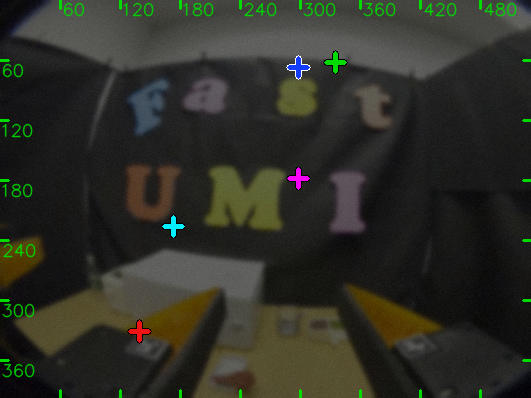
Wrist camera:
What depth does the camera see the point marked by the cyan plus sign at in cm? 104.8 cm
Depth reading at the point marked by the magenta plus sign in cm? 101.8 cm
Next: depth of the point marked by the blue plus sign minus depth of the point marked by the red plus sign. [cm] 91.7 cm
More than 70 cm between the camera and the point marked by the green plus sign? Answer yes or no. yes
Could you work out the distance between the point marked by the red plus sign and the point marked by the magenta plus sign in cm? 98.2 cm
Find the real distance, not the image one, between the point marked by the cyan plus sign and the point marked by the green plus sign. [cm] 130.1 cm
